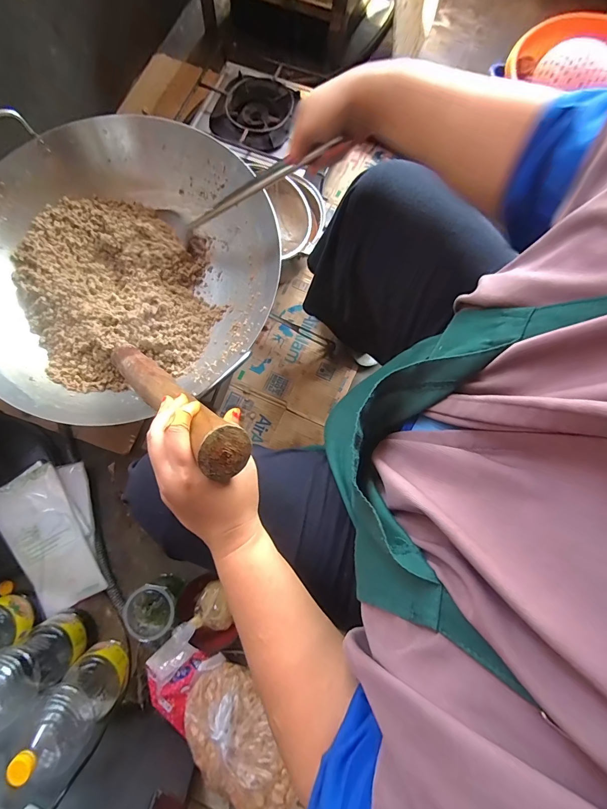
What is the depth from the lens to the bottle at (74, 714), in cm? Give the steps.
Edge pixels: (116, 640), (20, 788)
Real size across the view ≈ 29.1 cm
Size in pixels = √((116 - 20)² + (788 - 640)²) = 176 px
Focal length ≈ 350 px
Depth = focal length × real size / size in pixels = 350 × 29.1 / 176 = 57.9 cm
